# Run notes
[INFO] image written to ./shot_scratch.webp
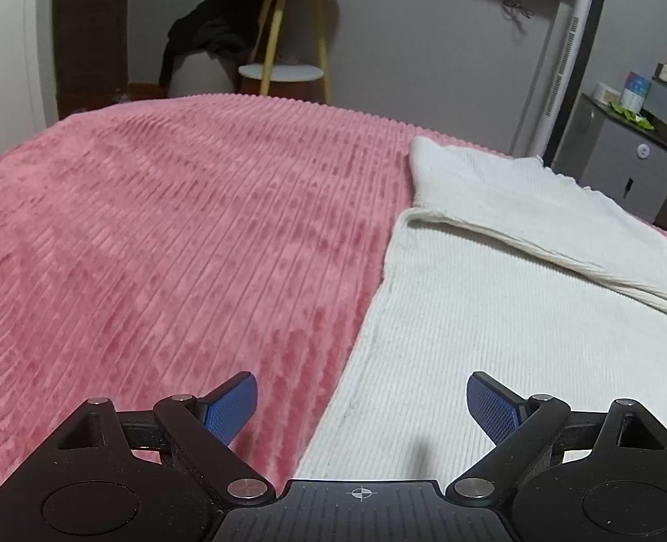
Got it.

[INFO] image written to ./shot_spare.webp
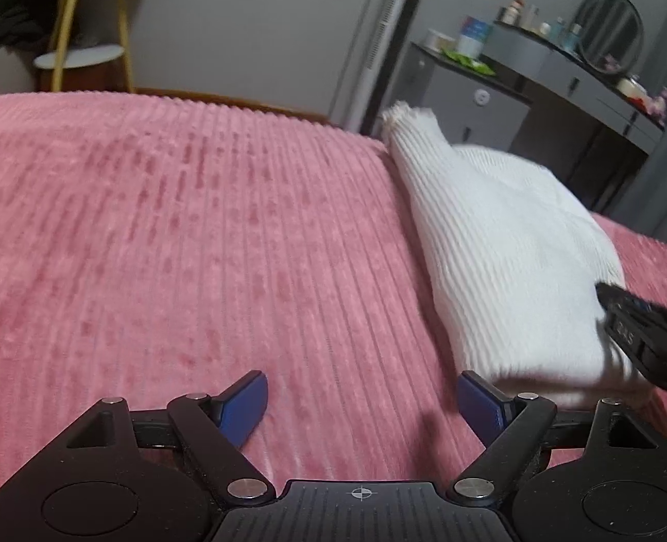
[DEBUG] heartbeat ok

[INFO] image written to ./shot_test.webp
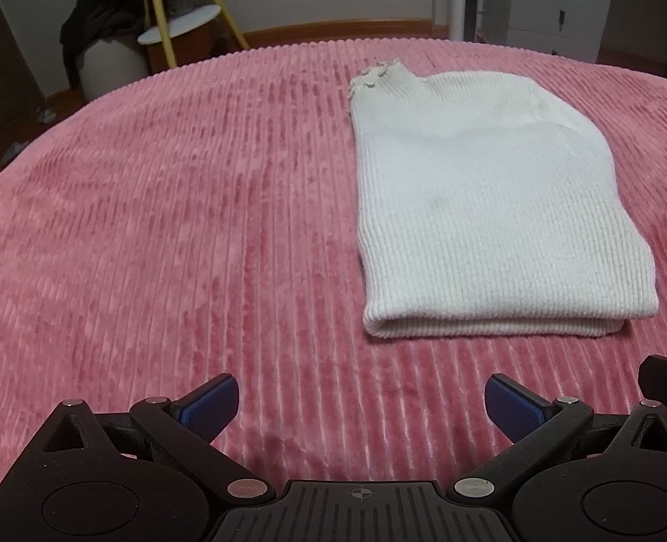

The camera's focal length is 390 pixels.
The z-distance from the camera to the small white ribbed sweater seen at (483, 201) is 0.233 m.
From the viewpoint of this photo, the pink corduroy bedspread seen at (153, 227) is 0.325 m away.
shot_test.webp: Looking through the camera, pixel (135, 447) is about 0.084 m away.
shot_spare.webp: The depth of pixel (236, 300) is 0.188 m.
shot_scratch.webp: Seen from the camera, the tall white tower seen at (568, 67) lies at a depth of 1.090 m.
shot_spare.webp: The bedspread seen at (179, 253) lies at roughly 0.200 m from the camera.
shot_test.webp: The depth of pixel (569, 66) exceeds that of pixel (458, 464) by 0.215 m.
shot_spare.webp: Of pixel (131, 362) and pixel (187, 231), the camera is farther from pixel (187, 231).
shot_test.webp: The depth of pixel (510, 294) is 0.203 m.
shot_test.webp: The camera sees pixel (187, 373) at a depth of 0.247 m.
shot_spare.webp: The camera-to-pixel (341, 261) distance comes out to 0.230 m.
